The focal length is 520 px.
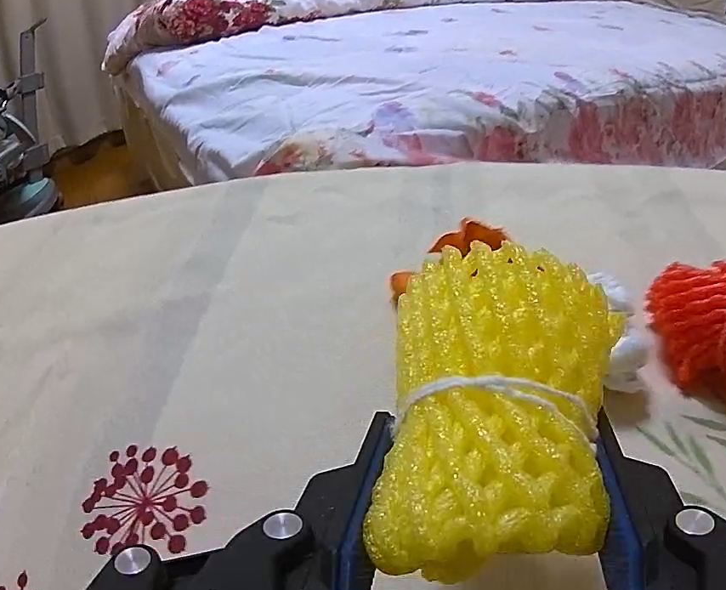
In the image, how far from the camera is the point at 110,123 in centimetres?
237.2

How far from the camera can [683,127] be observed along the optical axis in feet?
2.325

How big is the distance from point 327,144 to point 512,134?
0.763 feet

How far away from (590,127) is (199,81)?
22.81 inches

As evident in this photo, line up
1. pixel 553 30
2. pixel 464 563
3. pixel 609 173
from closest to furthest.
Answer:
pixel 464 563
pixel 609 173
pixel 553 30

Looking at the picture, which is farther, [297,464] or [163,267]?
[163,267]

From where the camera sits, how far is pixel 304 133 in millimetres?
390

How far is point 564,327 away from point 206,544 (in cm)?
14.0

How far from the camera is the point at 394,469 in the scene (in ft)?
0.284

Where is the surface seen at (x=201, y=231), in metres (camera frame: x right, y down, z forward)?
(-0.104, -0.039, 0.322)

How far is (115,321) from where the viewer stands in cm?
26.3

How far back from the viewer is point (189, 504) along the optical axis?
0.568 ft

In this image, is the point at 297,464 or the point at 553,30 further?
the point at 553,30

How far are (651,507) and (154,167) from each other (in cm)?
194.3

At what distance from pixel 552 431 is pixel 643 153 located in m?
0.735

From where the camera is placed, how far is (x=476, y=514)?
0.238 feet

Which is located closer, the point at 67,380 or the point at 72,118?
the point at 67,380

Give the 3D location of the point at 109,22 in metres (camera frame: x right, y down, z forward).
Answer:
(-1.316, -1.275, 2.076)

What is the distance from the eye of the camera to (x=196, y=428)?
20.1cm

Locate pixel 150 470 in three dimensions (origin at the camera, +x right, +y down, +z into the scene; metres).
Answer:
(-0.087, 0.067, 0.187)

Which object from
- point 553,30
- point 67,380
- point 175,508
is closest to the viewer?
point 175,508

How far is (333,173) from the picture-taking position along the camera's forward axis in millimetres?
357

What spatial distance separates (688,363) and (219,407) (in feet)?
0.623
